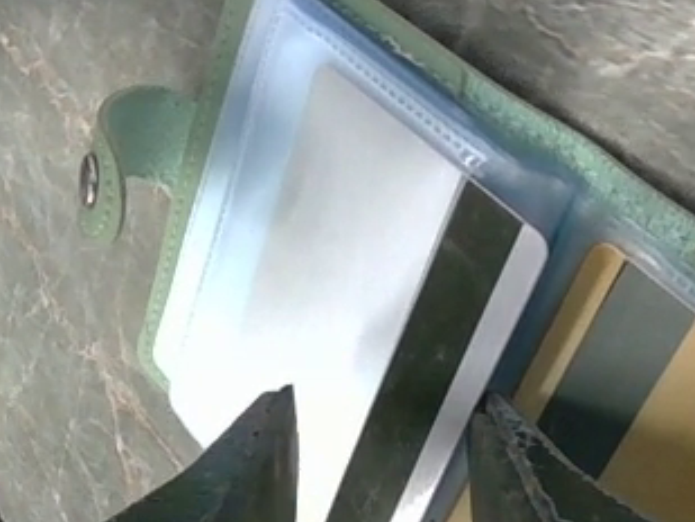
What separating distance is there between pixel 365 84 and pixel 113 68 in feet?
0.282

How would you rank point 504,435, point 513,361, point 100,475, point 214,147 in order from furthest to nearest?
1. point 100,475
2. point 214,147
3. point 513,361
4. point 504,435

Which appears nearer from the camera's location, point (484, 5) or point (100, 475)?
point (484, 5)

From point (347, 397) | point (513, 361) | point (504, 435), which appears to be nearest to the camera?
point (504, 435)

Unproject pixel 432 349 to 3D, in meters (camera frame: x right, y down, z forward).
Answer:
(0.014, 0.014, 0.151)

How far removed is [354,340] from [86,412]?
120 mm

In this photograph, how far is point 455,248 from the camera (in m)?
0.146

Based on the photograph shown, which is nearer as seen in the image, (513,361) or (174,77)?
(513,361)

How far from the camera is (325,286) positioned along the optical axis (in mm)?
170

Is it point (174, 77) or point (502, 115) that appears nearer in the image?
point (502, 115)

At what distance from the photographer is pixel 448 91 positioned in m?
0.155

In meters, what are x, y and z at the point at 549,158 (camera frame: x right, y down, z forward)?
(0.030, -0.015, 0.141)

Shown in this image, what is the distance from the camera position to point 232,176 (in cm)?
19.0

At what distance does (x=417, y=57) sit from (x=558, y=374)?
0.184 feet

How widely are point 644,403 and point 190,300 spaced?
10.6cm

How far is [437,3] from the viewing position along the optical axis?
154 millimetres

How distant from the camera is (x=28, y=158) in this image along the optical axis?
10.21 inches

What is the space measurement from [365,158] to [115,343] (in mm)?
109

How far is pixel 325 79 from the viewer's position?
16.7cm

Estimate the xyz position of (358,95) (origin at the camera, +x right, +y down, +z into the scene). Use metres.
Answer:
(0.002, -0.027, 0.160)

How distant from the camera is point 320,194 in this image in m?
0.169

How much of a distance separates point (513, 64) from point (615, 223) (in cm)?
3.0

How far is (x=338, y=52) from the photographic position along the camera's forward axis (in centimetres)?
16.4
